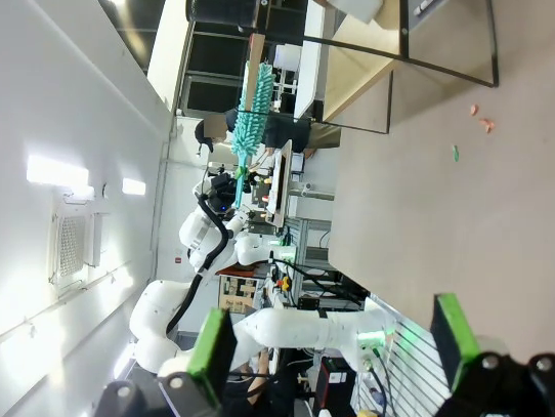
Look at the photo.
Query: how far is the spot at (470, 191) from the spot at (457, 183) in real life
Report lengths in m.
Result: 0.038m
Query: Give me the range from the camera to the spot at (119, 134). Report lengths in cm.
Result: 381.1cm
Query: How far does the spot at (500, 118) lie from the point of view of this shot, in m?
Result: 0.430m
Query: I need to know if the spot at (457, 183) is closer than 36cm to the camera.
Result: no
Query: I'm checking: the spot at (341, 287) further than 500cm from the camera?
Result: no
